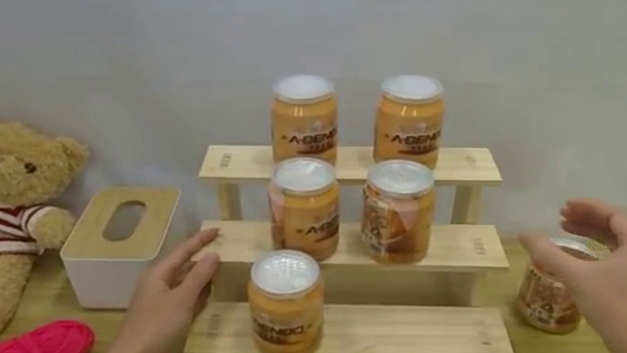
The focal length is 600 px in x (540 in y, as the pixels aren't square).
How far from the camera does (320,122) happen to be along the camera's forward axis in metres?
0.57

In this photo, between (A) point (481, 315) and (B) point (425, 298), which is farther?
(B) point (425, 298)

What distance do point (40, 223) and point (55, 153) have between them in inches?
3.52

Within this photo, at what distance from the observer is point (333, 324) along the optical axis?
1.875 ft

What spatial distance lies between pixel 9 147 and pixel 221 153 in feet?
0.80

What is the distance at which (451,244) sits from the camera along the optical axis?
1.950 feet

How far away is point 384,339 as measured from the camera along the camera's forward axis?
0.56 metres

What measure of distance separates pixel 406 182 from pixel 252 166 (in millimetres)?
169

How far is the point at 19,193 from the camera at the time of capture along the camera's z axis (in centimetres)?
67.3

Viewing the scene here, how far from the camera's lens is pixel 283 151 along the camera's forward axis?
58.8cm

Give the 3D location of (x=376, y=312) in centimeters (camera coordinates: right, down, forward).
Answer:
(6.0, 14.4, 58.0)

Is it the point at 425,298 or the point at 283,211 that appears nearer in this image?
the point at 283,211

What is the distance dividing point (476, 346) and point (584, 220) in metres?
0.16

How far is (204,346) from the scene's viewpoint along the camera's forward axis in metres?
0.55

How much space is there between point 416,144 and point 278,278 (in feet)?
0.63

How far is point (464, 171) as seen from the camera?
1.983 feet

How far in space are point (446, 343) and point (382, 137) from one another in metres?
0.22

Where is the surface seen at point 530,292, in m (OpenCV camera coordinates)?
(0.224, 0.132, 0.627)

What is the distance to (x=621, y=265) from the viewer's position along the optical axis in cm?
43.1

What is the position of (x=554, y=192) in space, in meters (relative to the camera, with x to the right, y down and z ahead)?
(0.294, 0.021, 0.737)
